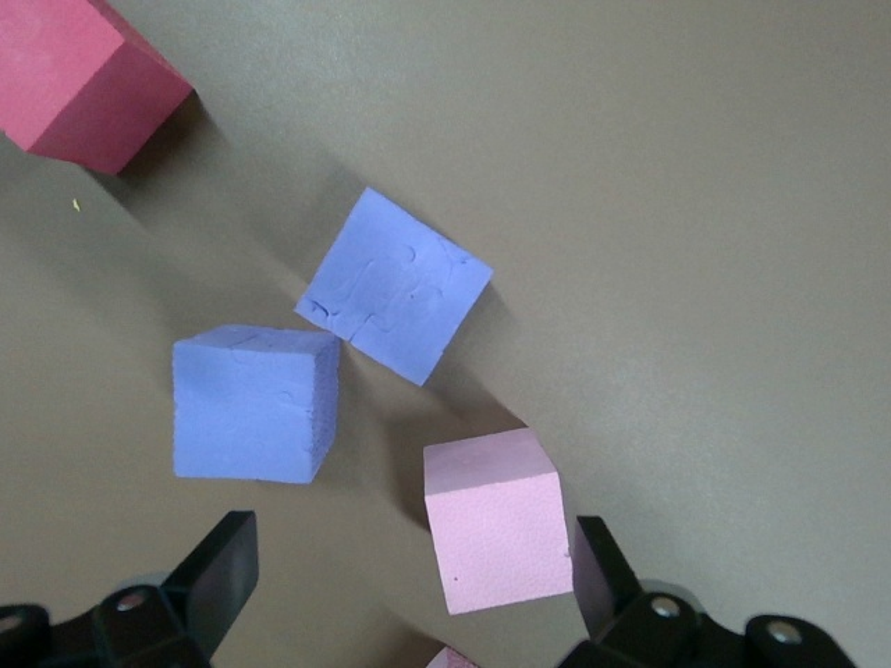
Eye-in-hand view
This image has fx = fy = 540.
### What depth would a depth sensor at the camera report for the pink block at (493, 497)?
9.3 inches

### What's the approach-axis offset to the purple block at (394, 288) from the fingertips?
2.6 inches

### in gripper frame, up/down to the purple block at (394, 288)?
up 3.1 inches

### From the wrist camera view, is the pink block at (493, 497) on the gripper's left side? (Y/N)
N

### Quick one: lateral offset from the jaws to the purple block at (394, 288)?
left 0.5 inches

